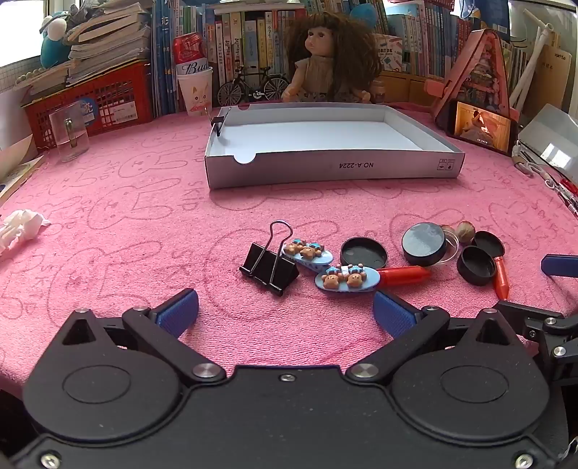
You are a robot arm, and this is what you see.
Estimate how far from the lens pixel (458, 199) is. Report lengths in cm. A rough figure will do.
About 25 cm
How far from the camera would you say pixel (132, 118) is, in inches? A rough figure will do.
About 20 in
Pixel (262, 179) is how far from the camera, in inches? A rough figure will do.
About 10 in
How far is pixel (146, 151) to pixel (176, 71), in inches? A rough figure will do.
About 9 in
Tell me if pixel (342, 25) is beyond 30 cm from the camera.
Yes
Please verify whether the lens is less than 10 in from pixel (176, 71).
No
